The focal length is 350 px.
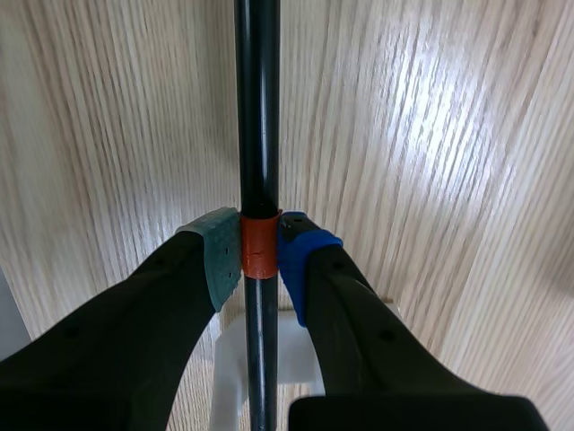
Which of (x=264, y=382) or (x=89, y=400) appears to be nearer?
(x=89, y=400)

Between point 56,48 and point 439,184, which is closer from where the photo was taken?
point 56,48

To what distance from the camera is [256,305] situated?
11.3 centimetres

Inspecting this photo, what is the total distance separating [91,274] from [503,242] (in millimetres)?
177

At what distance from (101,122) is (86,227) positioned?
0.042 m

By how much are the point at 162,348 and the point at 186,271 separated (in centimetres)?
1.8

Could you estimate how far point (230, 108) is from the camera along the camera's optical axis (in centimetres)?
11.8

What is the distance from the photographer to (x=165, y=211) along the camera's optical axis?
0.133 m

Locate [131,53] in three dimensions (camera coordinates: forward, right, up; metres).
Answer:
(0.107, -0.050, 0.049)

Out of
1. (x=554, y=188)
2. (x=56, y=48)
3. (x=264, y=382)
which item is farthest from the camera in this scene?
(x=554, y=188)

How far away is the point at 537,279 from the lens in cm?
16.9

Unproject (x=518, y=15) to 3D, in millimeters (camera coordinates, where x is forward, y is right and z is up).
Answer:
(113, 74, 65)

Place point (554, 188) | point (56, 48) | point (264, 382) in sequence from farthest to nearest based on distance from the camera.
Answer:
point (554, 188), point (264, 382), point (56, 48)

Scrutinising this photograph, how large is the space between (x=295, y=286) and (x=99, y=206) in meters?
0.082

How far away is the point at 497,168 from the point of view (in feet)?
0.454

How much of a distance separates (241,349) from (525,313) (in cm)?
14.5

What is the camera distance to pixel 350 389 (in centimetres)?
6.5

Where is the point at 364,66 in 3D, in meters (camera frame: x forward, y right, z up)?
(0.117, 0.024, 0.049)

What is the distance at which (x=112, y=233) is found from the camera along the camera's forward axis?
13.4 cm

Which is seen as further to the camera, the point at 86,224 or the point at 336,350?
the point at 86,224

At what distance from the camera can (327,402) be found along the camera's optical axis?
0.140 ft

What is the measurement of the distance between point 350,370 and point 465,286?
12.5cm

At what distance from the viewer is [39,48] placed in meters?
0.103
